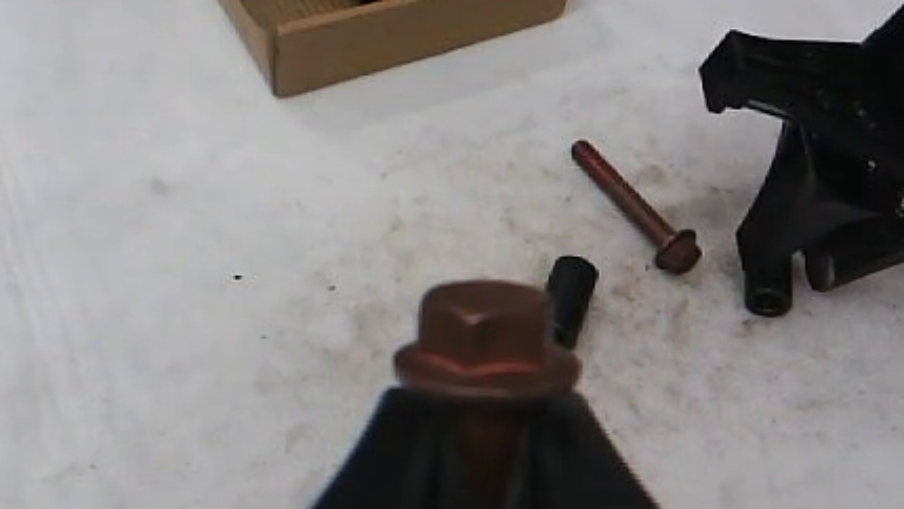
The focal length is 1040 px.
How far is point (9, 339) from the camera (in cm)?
35.8
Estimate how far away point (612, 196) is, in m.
0.430
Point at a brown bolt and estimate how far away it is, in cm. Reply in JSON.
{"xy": [675, 247], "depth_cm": 40.4}
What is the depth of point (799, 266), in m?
0.422
